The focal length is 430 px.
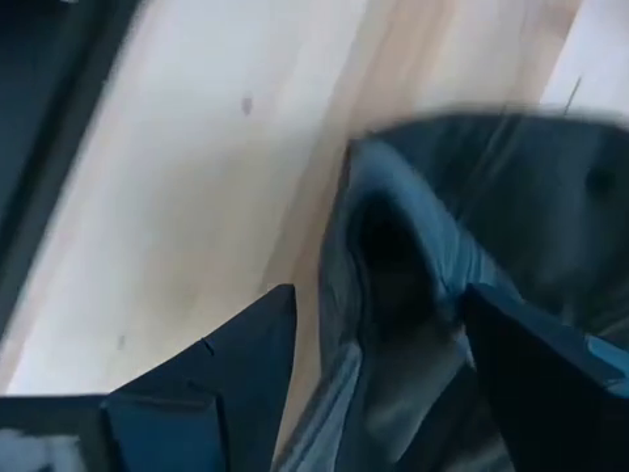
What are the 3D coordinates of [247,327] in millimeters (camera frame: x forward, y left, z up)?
(79, 12, -17)

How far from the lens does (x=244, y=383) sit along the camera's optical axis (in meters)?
0.066

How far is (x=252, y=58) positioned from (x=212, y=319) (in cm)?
9.1

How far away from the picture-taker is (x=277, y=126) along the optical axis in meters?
0.150

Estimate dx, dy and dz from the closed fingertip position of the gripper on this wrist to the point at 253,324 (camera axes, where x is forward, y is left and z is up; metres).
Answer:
(-0.027, 0.031, 0.002)

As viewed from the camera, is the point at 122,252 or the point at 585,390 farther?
the point at 122,252

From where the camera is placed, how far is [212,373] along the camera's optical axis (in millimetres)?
63

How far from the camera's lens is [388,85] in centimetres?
15.2

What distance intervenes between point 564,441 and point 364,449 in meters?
0.089

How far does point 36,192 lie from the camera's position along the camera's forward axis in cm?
14.5

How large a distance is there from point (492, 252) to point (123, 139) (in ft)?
0.435

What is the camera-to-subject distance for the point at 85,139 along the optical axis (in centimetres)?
14.5

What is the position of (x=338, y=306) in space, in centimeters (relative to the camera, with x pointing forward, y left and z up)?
(14.1, -0.8, -2.3)

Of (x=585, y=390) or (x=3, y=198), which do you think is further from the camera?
(x=3, y=198)

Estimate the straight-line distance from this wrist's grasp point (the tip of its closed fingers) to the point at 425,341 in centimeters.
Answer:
3.8

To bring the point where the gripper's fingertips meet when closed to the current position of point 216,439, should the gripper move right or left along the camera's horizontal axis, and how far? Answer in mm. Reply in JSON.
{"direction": "left", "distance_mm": 32}

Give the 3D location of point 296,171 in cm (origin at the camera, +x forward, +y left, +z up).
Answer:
(15.2, 0.6, 2.3)

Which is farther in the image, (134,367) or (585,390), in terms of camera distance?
(134,367)

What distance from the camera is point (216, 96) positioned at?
0.148 m

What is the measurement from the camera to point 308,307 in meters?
0.154

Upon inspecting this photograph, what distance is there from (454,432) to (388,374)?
0.037m

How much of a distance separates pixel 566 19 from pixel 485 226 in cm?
8.7

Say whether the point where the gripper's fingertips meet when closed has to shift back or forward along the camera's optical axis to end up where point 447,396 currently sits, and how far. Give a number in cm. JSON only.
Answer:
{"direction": "forward", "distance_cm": 3.8}

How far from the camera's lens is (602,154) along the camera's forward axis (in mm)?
154

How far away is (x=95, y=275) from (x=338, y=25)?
11.9cm
